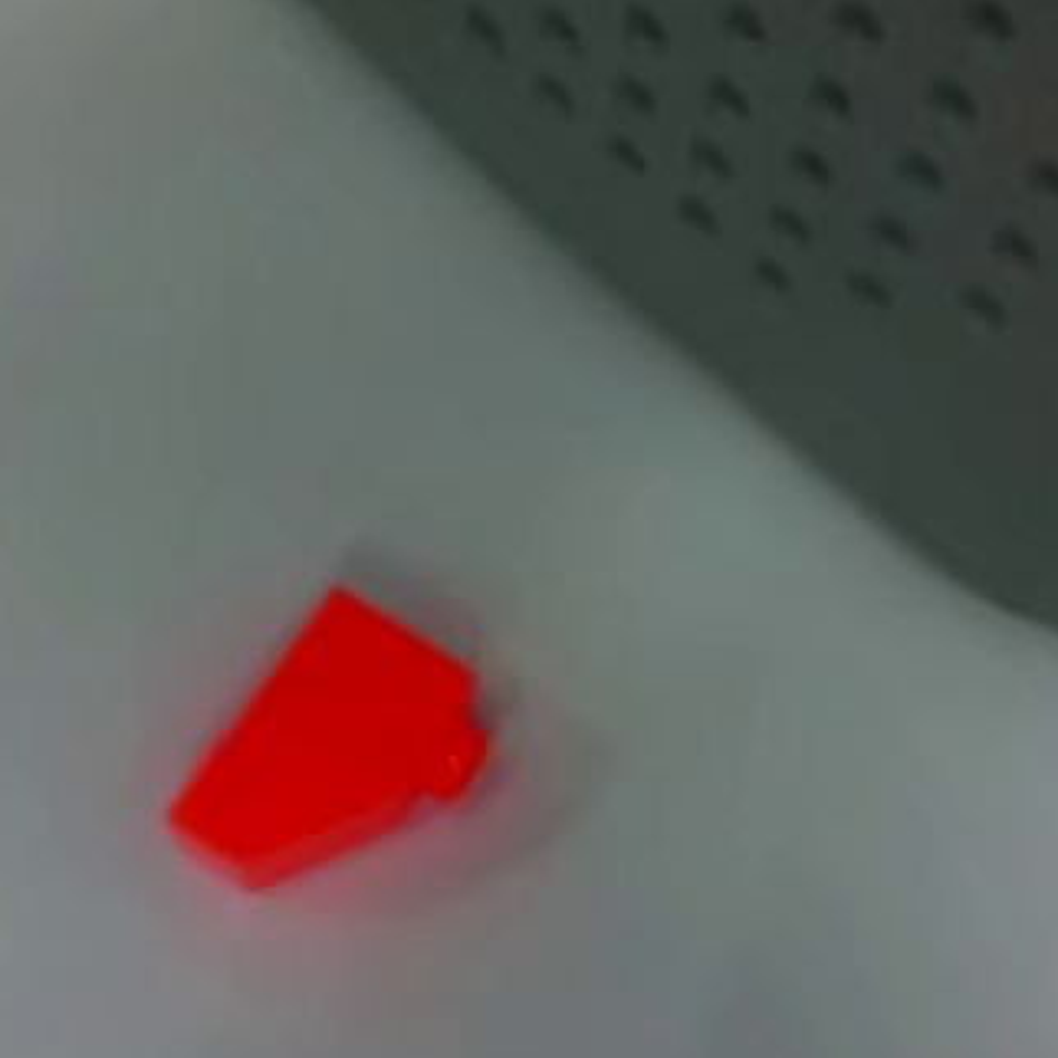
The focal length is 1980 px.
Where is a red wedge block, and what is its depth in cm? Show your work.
Position in the image: (330, 740)
Opposite edges: (250, 889), (440, 641)
Size in pixels = sqrt((440 - 250)**2 + (889 - 641)**2) = 312 px
Real size ~ 3.4 cm
Distance from the camera = focal length * real size / size in pixels = 1980 * 3.4 / 312 = 21.6 cm
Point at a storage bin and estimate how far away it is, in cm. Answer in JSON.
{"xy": [957, 133], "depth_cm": 15.5}
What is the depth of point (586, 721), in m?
0.23
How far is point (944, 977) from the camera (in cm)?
22.0
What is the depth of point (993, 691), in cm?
23.1
